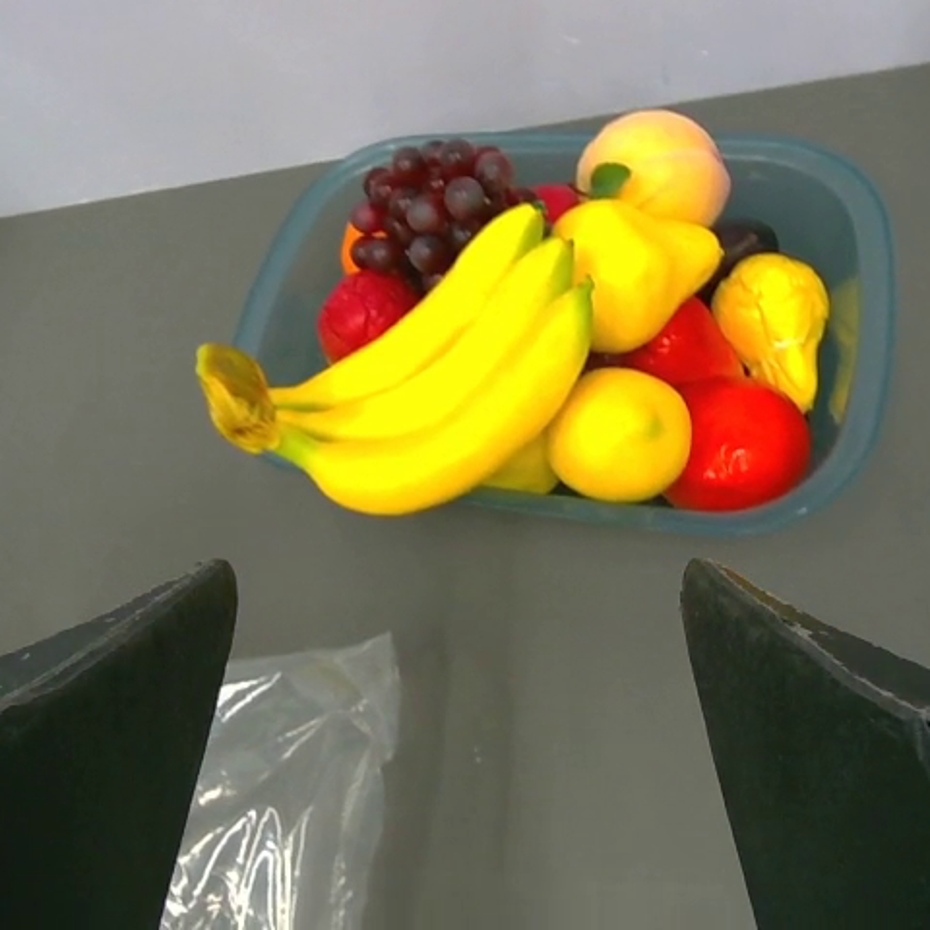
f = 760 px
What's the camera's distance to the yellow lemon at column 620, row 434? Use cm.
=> approx. 35.1 centimeters
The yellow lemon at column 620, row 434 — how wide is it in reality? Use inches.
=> approx. 2.5 inches
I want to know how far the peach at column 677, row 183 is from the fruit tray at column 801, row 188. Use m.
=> approx. 0.087 meters
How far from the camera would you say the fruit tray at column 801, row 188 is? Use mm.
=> approx. 431 millimeters
